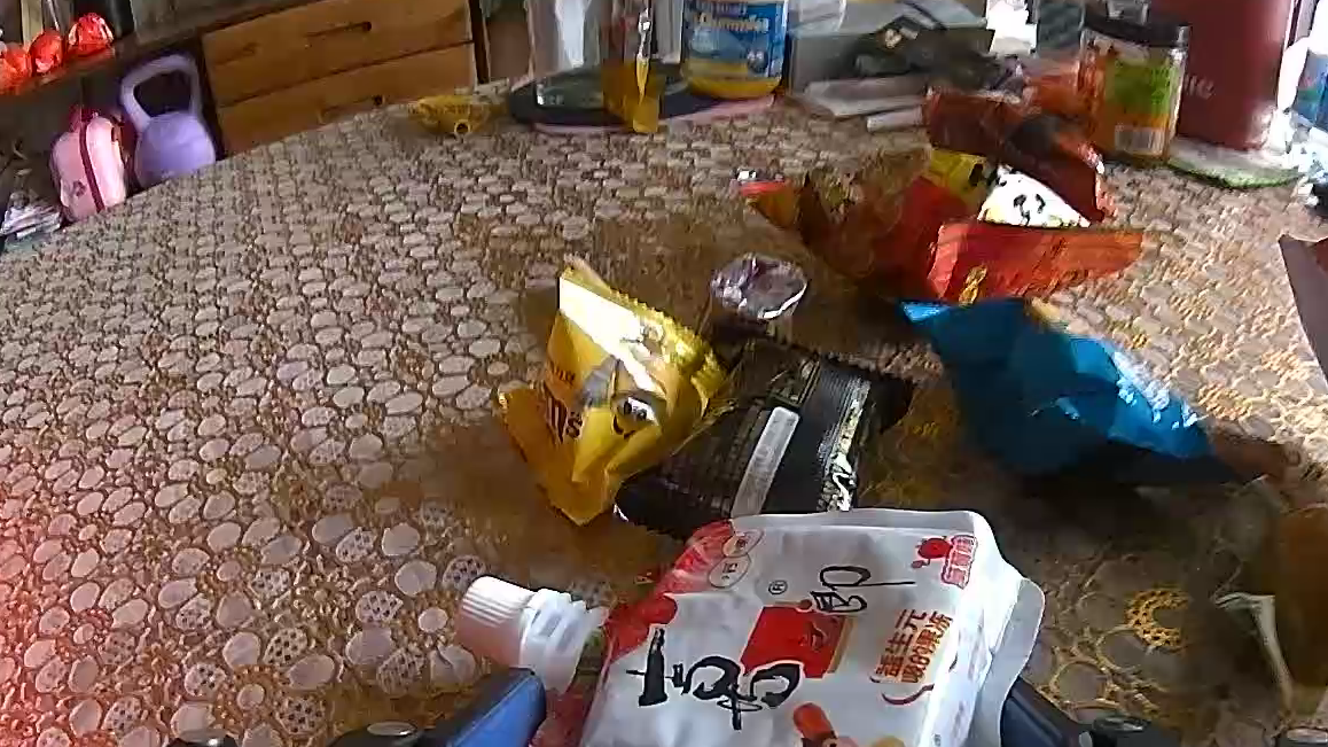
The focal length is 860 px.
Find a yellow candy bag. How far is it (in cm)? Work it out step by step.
Pixel: (629, 386)
Opposite edges: (543, 485), (654, 311)
Size in the image = sqrt((654 - 543)^2 + (485 - 311)^2) = 206 px
Actual size: about 5.2 cm
Distance from the camera = focal length * actual size / size in the image = 860 * 5.2 / 206 = 21.7 cm
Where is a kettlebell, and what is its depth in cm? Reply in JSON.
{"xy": [170, 141], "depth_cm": 115.8}
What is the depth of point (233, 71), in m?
1.14
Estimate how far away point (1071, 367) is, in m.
0.20
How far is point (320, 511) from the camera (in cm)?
21.0
